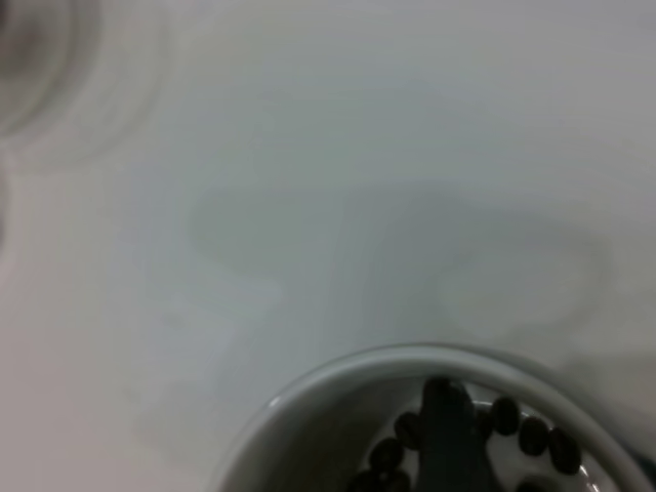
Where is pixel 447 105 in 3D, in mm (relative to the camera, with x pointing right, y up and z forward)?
(41, 48, 206)

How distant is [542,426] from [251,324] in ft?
0.32

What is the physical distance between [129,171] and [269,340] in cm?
9.5

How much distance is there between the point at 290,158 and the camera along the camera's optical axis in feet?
0.73

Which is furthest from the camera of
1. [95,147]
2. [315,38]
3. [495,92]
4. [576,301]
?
[95,147]

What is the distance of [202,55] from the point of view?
25.1cm

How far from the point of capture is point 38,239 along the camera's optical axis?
0.850ft

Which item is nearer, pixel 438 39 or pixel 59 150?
pixel 438 39

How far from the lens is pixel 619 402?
167 millimetres

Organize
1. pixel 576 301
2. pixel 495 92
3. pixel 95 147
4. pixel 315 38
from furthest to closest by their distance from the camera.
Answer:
pixel 95 147, pixel 315 38, pixel 495 92, pixel 576 301

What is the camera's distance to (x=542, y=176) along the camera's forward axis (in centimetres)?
18.9

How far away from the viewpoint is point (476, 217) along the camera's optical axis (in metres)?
0.19

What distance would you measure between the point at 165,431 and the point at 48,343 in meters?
0.06

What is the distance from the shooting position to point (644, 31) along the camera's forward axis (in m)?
0.19

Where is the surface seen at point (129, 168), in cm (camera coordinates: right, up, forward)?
(-7.7, 3.3, 25.1)

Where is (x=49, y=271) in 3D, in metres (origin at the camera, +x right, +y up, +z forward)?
(-0.109, -0.008, 0.252)

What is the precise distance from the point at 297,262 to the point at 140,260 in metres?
0.07

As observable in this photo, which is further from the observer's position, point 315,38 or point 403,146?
point 315,38

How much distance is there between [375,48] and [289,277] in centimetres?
8.6

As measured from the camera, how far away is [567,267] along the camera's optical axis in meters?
0.18

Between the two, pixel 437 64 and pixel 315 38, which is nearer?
pixel 437 64

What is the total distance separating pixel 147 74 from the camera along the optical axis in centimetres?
26.0

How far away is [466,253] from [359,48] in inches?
3.38
